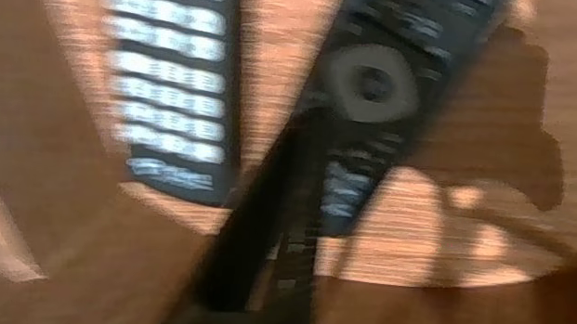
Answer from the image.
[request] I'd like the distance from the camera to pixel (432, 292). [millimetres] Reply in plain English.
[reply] About 259 mm from the camera.
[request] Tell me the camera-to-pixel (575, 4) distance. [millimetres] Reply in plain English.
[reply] I'd say 173 mm.
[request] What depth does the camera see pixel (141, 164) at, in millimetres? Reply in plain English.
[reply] 258 mm.
